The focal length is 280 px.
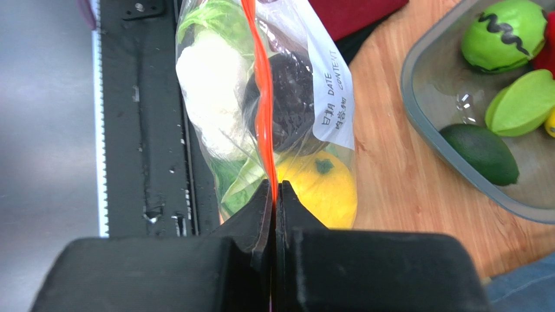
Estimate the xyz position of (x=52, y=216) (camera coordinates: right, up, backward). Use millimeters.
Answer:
(-314, -86, -392)

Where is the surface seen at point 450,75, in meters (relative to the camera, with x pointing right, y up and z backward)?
(0.248, 0.111, -0.388)

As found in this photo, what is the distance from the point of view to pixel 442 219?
35.8cm

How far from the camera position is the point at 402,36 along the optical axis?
1.321ft

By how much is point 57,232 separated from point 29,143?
143mm

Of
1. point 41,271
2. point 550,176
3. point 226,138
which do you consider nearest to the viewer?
point 226,138

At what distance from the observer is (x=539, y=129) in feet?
1.193

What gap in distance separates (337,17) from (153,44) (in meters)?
0.276

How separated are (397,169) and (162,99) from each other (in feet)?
1.134

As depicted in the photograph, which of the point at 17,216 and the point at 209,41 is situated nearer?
the point at 209,41

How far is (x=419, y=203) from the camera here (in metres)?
0.363

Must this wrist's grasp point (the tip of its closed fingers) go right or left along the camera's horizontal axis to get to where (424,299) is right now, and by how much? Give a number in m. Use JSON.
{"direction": "right", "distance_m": 0.017}

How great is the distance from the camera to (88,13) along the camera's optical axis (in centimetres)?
44.1

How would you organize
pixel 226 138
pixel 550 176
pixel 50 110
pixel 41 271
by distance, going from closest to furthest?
pixel 226 138, pixel 550 176, pixel 41 271, pixel 50 110

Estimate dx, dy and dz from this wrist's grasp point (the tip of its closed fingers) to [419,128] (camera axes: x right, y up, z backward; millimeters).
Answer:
(159, 46, -152)

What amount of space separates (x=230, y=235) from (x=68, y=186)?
0.425 m

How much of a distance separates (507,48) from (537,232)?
0.753 feet

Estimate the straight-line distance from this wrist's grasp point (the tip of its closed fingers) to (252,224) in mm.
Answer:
62

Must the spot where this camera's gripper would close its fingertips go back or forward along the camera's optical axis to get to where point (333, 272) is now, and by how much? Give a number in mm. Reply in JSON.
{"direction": "back", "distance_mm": 118}

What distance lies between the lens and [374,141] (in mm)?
381

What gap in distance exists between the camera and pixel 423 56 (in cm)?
34.0

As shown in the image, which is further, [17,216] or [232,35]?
[17,216]

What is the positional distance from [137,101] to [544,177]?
1.841 feet

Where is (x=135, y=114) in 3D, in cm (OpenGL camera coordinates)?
(-20.2, 6.0, -40.7)

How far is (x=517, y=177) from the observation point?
1.056ft

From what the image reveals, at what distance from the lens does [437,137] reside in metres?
0.300
